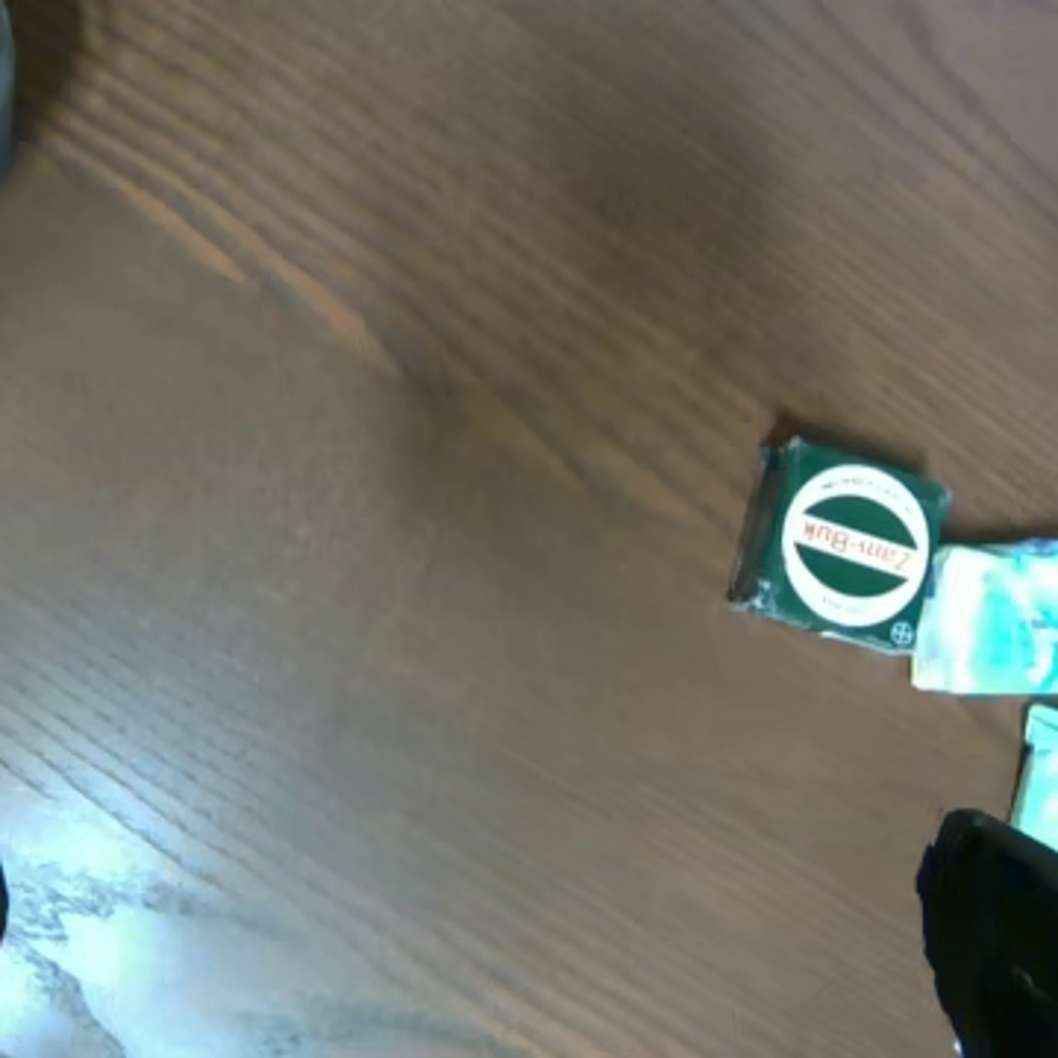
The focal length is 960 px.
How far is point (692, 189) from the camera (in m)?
0.361
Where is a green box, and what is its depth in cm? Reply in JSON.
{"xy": [841, 515], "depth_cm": 33.0}
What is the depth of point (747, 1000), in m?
0.339
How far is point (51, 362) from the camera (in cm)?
32.1
